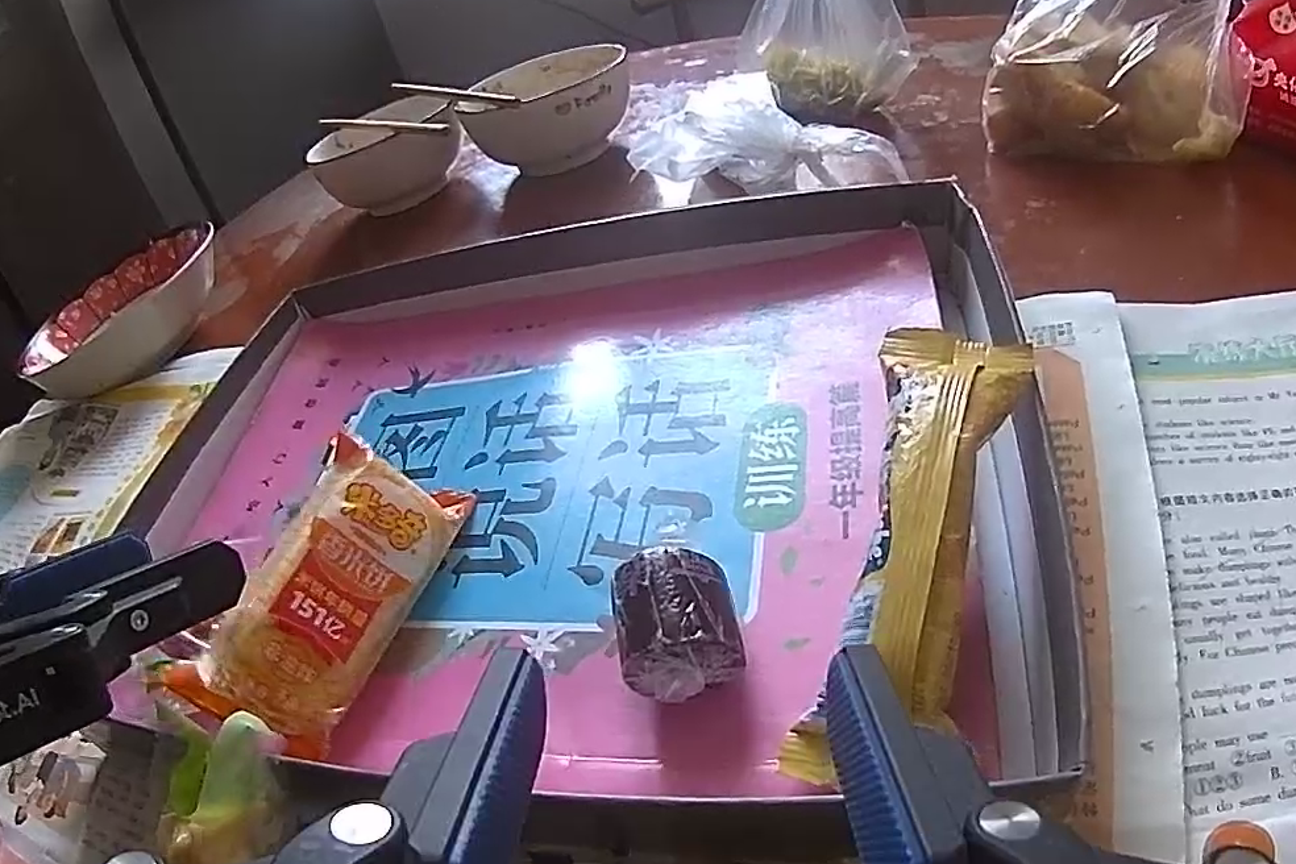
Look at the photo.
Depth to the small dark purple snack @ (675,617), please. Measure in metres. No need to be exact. 0.17 m
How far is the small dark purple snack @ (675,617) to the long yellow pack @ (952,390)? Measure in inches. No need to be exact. 3 in
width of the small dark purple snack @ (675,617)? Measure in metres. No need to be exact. 0.03 m
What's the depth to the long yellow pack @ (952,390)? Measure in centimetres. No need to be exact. 18 cm
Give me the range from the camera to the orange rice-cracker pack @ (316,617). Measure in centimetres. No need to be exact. 20 cm
